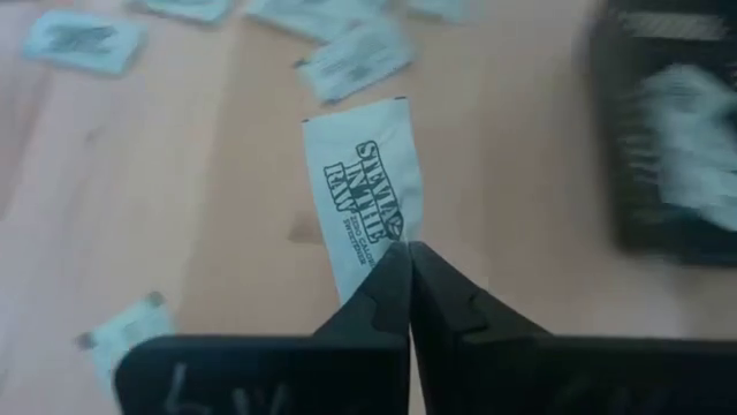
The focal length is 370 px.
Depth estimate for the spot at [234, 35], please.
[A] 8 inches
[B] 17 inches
[A]
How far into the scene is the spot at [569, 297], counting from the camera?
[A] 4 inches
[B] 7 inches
[B]
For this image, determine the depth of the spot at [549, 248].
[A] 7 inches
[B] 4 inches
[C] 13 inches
[A]
